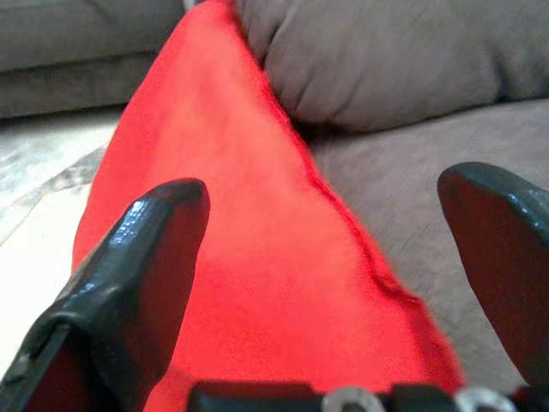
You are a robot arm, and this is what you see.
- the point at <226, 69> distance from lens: 228 millimeters
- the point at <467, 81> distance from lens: 211 millimeters
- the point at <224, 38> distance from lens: 257 millimeters
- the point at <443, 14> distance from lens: 195 millimeters
